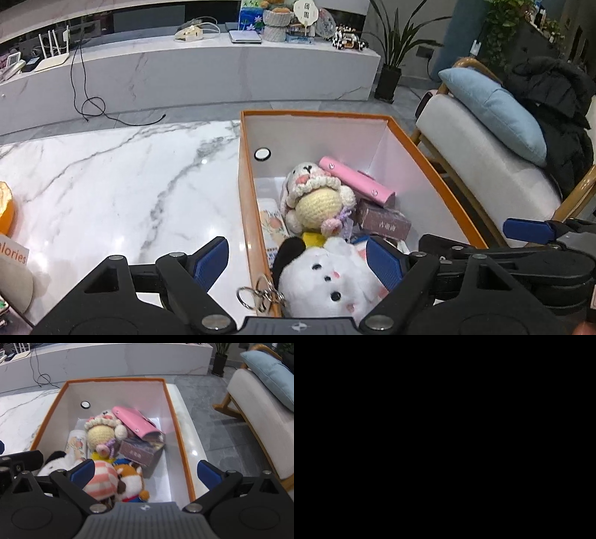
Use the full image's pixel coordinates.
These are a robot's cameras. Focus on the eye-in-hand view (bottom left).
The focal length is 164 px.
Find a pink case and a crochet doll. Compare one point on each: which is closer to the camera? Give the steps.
Pink case: at (136, 419), depth ≈ 32.0 cm
Crochet doll: at (101, 437), depth ≈ 27.8 cm
Compare the depths: 27.8 < 32.0
Answer: crochet doll
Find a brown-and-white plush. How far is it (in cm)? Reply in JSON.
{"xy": [132, 480], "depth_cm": 21.8}
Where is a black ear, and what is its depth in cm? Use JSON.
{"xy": [55, 456], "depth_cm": 20.5}
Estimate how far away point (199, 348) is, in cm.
127.5
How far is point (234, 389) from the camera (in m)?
0.75
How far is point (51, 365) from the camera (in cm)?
116.3
